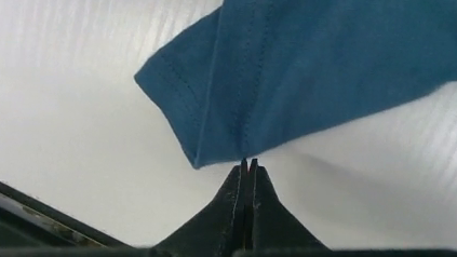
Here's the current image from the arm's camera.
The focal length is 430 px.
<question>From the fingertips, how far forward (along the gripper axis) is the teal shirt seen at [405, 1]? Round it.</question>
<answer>0.05 meters forward.</answer>
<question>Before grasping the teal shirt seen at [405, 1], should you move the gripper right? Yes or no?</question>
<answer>Yes</answer>
